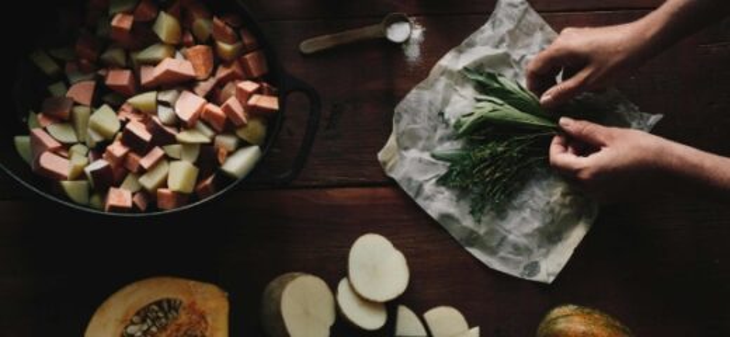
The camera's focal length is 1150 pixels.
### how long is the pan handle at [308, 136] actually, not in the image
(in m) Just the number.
0.11

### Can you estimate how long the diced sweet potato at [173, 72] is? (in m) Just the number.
0.04

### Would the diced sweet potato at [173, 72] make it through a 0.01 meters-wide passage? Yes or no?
No

